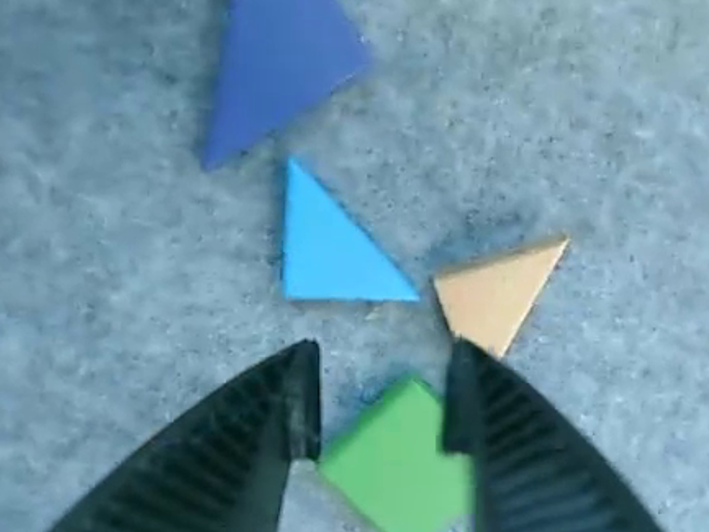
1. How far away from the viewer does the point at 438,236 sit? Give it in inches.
7.4 inches
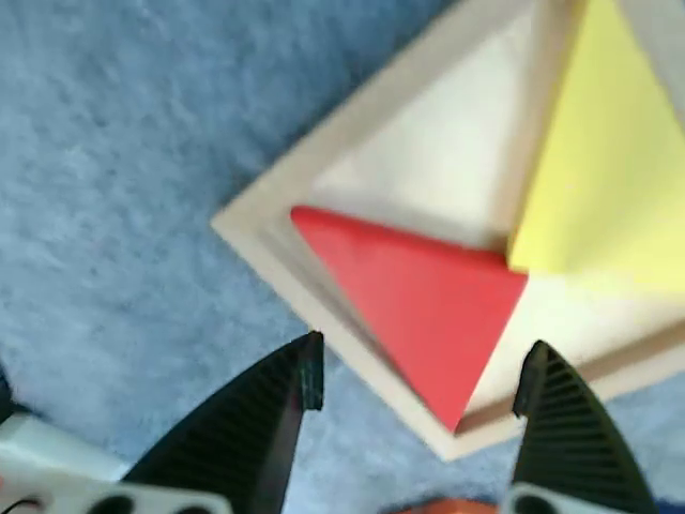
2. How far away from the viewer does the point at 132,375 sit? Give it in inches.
7.4 inches
